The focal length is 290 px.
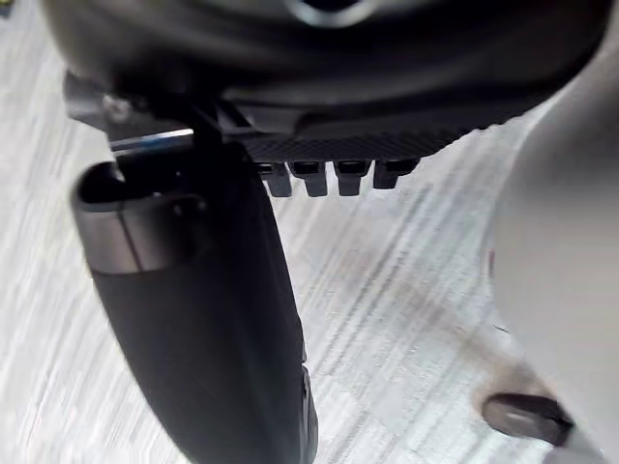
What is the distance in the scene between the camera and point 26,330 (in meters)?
1.23

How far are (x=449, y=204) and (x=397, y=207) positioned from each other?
95mm

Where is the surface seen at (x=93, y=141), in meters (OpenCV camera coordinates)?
(-0.833, -0.354, 1.093)

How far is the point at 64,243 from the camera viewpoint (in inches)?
44.69

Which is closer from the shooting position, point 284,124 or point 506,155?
point 284,124

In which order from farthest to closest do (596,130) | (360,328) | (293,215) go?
(293,215), (360,328), (596,130)

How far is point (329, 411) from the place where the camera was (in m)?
0.62

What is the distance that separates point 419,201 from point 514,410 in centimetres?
38.9

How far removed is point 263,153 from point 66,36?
33 millimetres

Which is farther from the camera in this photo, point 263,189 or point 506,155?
point 506,155

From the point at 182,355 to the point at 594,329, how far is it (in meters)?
0.22

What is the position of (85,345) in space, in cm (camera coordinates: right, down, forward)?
(-80.7, 38.6, 102.3)

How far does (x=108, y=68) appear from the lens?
0.134ft

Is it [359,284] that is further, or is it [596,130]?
[359,284]

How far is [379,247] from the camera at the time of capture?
0.59 m

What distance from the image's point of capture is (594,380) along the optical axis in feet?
0.55

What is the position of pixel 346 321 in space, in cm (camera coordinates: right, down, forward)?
(6.6, 18.0, 61.2)

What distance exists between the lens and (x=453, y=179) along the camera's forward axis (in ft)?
1.79

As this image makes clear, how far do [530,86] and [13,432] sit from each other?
205.1 centimetres

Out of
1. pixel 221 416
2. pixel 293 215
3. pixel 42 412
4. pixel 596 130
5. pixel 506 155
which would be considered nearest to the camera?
pixel 221 416

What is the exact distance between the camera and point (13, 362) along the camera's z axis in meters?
1.27

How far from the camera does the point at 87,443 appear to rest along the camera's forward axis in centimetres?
98.3

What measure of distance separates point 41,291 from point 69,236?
0.30m
